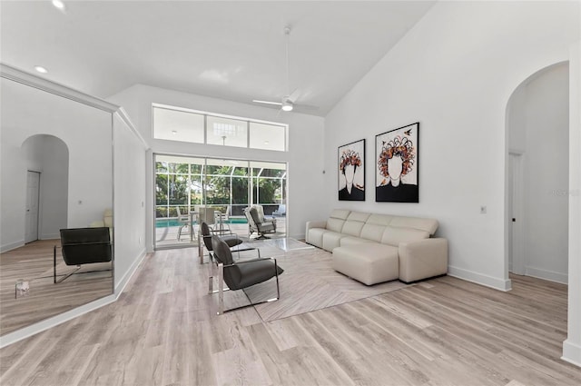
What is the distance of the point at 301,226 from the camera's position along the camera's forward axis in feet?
23.4

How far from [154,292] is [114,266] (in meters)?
0.61

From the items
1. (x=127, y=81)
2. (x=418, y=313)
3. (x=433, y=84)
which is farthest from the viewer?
(x=127, y=81)

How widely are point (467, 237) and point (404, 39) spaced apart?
4069mm

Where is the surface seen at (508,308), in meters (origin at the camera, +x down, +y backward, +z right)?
(1.33, -2.70, 2.52)

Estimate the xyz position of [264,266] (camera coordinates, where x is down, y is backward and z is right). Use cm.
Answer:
(95, -301, -33)

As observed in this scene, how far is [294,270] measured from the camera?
4.12 metres

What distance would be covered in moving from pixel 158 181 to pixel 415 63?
6.18 meters

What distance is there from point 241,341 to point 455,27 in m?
5.53

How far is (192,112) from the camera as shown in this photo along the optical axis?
5922 millimetres

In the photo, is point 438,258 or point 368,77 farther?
point 368,77

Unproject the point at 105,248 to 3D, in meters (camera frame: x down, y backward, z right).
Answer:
(0.72, -3.04, -2.41)

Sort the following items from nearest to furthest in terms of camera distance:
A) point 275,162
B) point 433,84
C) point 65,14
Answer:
point 65,14 → point 433,84 → point 275,162

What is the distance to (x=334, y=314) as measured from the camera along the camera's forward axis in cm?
260

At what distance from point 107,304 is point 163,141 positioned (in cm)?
383

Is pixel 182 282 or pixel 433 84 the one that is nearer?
pixel 182 282

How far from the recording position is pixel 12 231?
7.77 feet

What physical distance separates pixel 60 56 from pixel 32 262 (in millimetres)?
3630

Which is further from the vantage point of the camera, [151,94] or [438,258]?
[151,94]

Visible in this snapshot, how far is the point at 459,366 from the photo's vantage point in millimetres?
1785

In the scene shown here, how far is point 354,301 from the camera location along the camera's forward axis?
115 inches

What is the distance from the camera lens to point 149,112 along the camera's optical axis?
5395 mm

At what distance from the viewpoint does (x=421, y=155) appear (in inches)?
173
